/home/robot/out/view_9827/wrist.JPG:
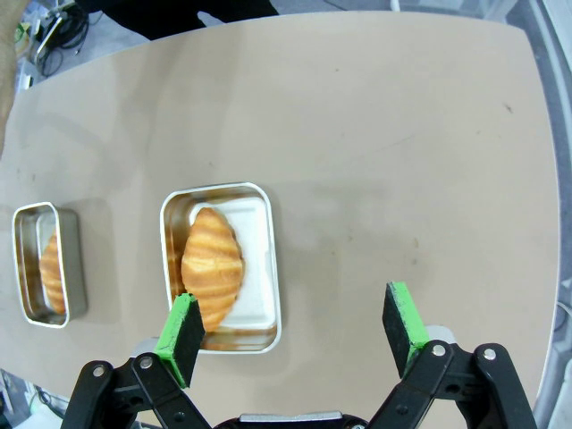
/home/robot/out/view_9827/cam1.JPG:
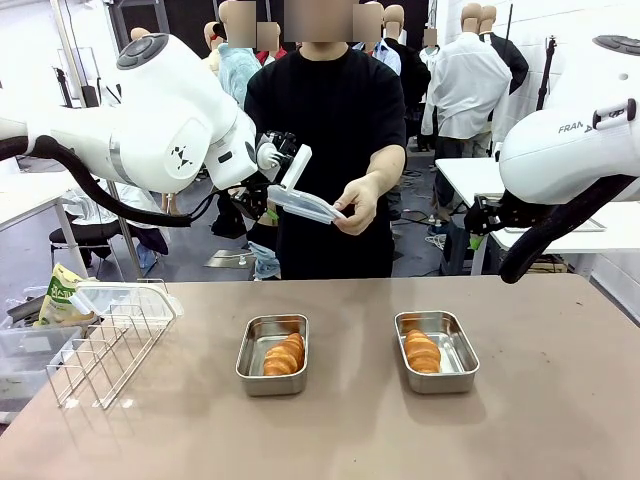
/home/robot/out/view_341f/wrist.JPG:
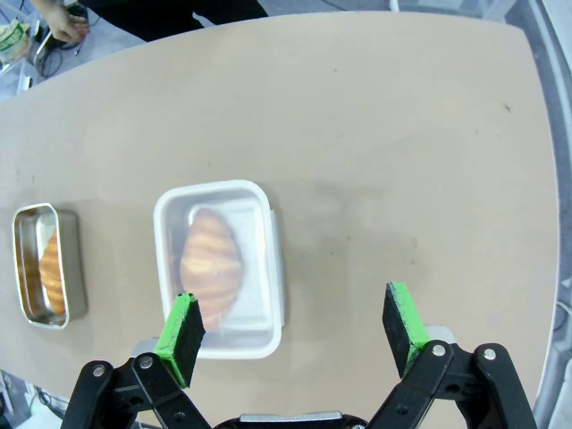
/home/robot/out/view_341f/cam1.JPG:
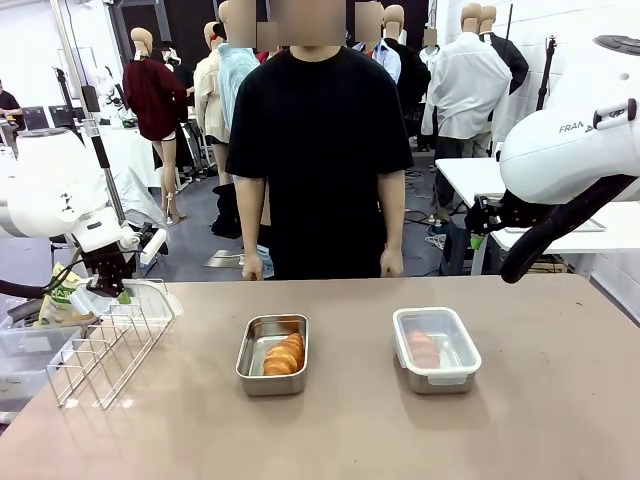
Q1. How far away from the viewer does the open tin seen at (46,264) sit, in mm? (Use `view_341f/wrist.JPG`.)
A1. 388

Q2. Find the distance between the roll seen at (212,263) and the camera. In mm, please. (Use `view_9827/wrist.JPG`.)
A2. 347

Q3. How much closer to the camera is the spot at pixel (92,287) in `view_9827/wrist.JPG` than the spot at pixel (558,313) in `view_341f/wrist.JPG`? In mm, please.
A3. 412

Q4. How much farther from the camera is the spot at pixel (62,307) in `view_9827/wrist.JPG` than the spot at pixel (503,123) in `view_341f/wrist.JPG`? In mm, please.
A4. 54

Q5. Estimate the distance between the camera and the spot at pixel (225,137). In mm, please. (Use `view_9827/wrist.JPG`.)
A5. 392

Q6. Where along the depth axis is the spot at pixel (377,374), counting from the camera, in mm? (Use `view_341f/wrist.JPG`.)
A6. 369

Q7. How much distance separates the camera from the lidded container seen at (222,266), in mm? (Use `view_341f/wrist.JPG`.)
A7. 363

